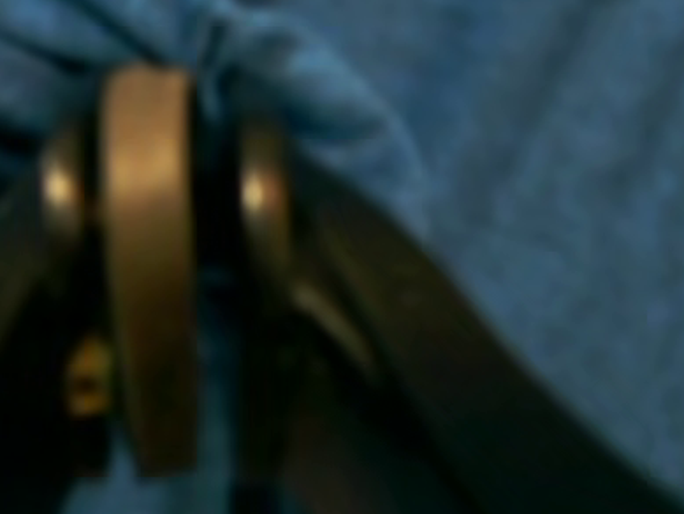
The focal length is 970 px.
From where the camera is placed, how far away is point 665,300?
0.166m

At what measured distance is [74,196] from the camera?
0.091 meters

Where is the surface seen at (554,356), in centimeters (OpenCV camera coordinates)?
(3.2, 1.5, 15.8)

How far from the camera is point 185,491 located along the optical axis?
135 mm

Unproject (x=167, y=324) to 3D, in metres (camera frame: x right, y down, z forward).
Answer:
(-0.018, 0.007, 0.097)

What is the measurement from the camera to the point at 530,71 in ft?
0.507

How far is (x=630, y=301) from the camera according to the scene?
16.4 centimetres

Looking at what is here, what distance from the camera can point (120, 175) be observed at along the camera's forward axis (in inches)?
3.62

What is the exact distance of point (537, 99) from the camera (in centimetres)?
15.5

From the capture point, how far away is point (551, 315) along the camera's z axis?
158 millimetres

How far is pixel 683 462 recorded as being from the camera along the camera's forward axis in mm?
168

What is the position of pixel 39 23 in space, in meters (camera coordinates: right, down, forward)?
(-0.037, -0.029, 0.113)

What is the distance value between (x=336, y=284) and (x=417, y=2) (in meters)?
0.078
